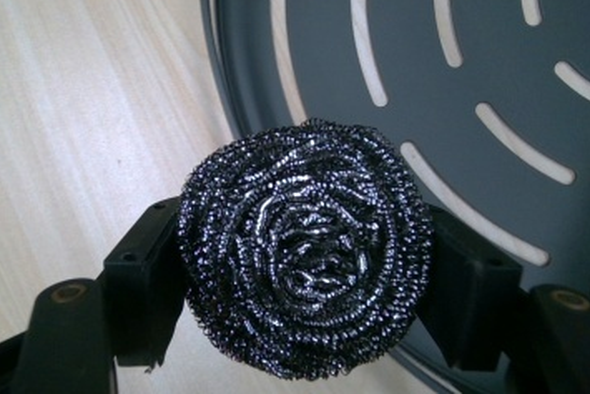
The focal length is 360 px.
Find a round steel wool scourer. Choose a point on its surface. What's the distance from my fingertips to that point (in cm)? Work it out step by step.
Where the fingertips would meet: at (285, 215), depth ≈ 11.2 cm
Round steel wool scourer: at (304, 231), depth ≈ 6.3 cm
Forward = object depth - fingertip depth = 6.3 - 11.2 = -4.9 cm
Right of the fingertips ≈ -0.1 cm
Down from the fingertips ≈ 0.0 cm
Distance = √(forward² + right² + down²) = √((-4.9)² + (-0.1)² + 0.0²) = 4.9 cm
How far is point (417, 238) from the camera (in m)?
0.066
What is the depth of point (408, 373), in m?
0.176
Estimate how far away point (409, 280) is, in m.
0.066
